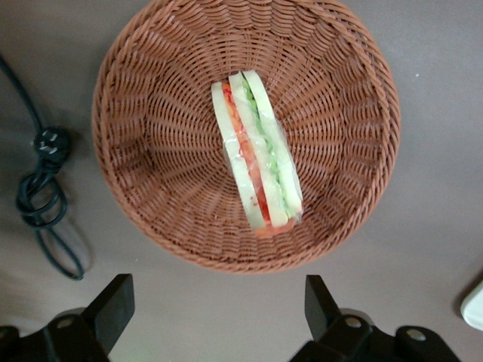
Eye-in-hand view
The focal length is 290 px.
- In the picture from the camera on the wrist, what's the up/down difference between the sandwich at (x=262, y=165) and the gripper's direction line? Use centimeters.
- up: 5.5 cm
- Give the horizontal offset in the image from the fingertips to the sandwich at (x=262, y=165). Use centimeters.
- right: 2.8 cm
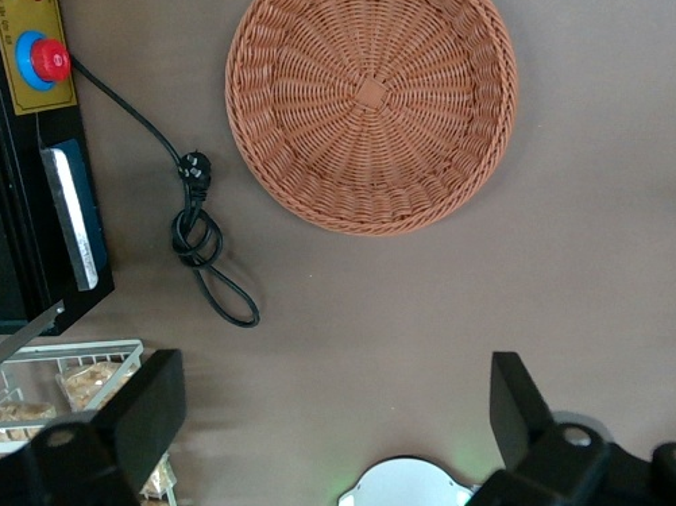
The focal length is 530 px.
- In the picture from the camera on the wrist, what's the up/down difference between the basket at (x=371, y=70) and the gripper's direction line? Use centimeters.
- up: 11.3 cm
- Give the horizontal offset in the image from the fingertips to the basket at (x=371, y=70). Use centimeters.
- right: 0.6 cm
